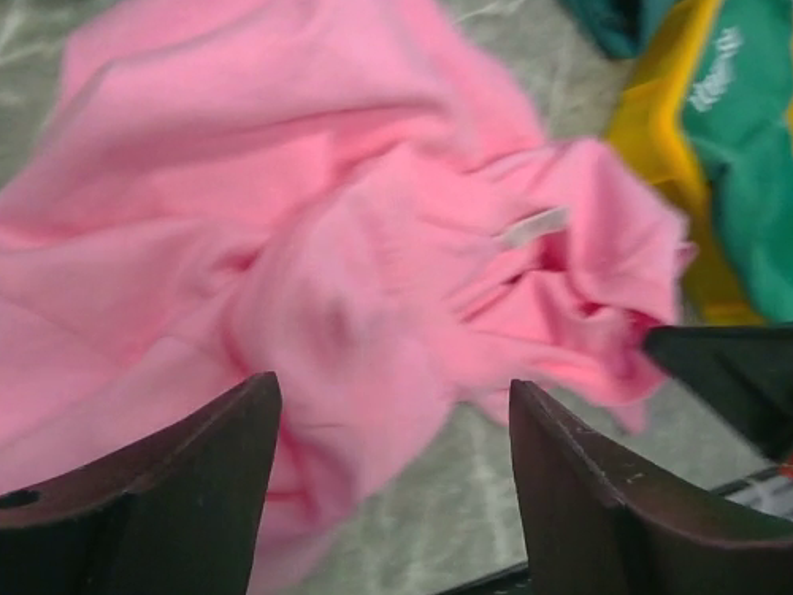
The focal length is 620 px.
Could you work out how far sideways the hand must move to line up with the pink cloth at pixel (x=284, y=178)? Left by 0.046 m.
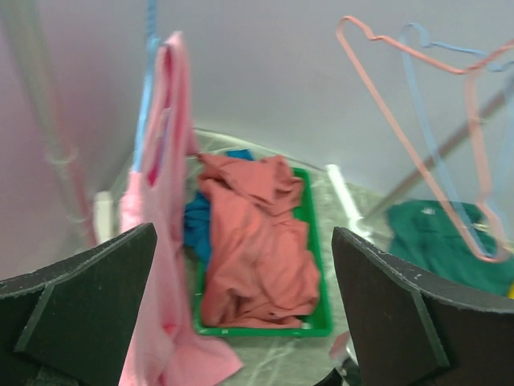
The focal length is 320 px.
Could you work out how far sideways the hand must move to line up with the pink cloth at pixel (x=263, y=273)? Right by 0.017 m.
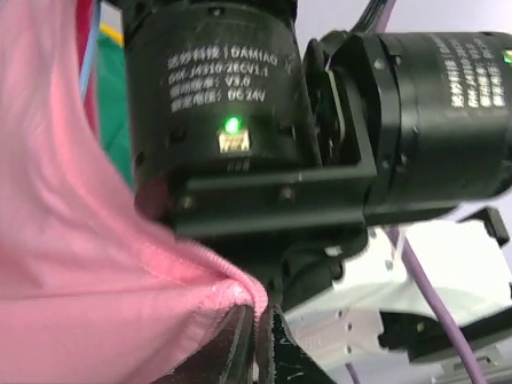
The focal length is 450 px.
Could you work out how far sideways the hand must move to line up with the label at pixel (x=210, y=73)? Left by 0.012 m.
